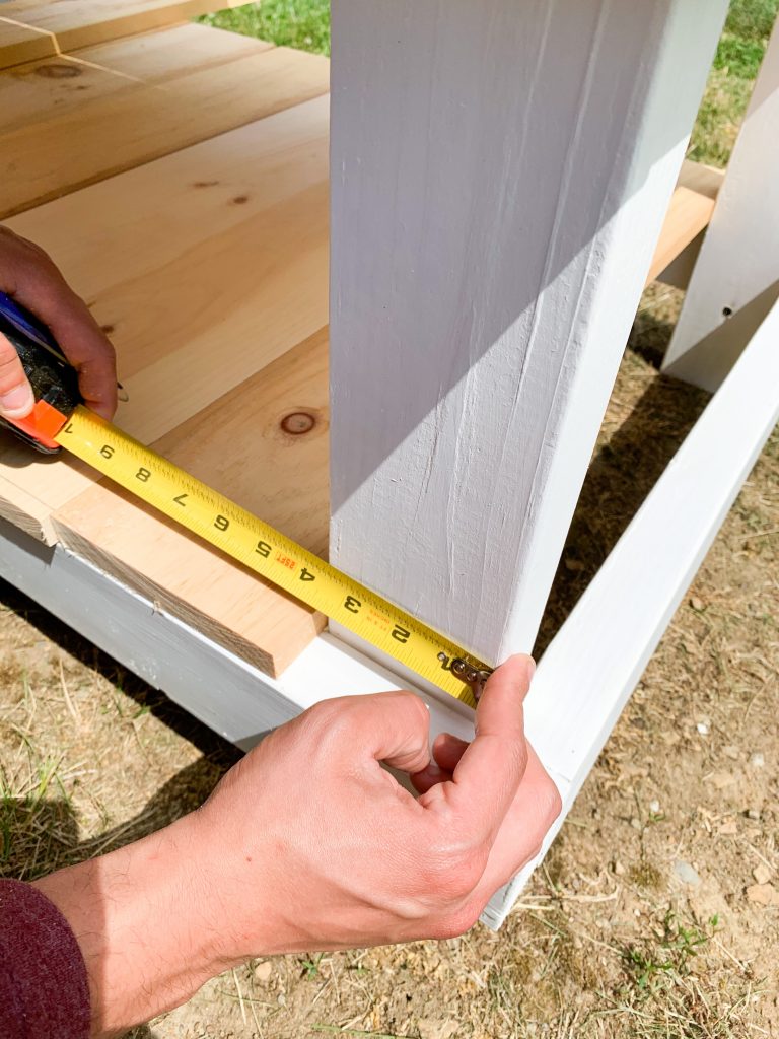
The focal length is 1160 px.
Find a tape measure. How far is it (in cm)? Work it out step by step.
Pixel: (271, 555)
Endpoints: (66, 424), (477, 686)
Apparent span = sqrt((477 - 66)**2 + (686 - 424)**2) = 487 px
Physical span ~ 24.5 cm
Depth = focal length * physical span / apparent span = 1160 * 24.5 / 487 = 58.4 cm
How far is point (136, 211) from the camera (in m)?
0.81
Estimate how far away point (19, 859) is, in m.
0.72
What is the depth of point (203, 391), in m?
0.68
